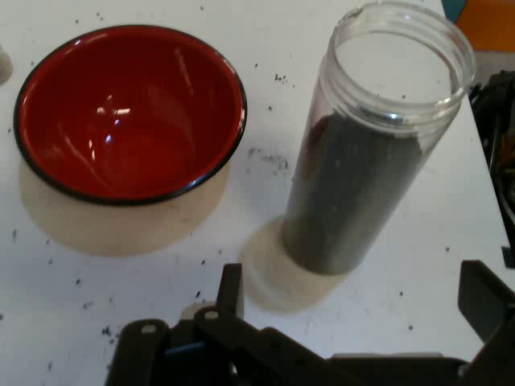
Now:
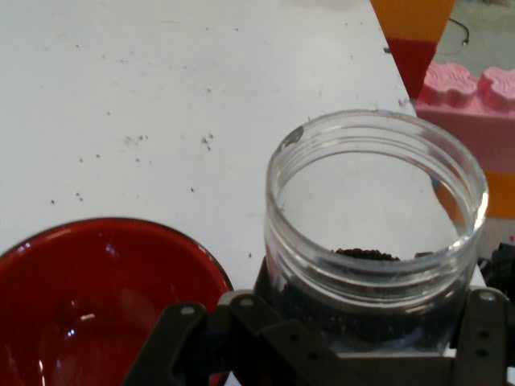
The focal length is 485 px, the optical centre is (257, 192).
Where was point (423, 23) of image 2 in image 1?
out of view
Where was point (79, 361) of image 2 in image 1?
[121, 142]
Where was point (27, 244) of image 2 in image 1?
[68, 43]
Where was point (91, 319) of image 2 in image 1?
[127, 114]
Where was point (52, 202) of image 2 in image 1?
[78, 17]
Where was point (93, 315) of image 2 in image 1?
[129, 110]
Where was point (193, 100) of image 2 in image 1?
out of view
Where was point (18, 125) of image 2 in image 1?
out of view
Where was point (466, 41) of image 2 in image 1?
out of view
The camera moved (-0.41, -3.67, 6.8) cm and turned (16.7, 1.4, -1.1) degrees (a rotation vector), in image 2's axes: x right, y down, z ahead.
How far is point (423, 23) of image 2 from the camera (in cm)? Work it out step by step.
Match in image 1: out of view, so can't triangulate
Estimated depth ≈ 86.5 cm
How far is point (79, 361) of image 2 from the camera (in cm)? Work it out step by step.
Match in image 1: (121, 142)
Lens distortion: small
Corrected for the turn = (121, 142) rotated by (-16.7, -1.4, 1.1) degrees = (106, 282)
Shift in y = 282 - 361 = -79 px
Pixels from centre = 282 - 192 = 90 px
Depth = (focal length × move down - pixels from centre × move ahead) / shift = (485 × (-3.67) - 90 × 6.8) / (-79) = (-1779.95 - 612) / (-79) = -2391.95 / (-79) = 30.3 cm
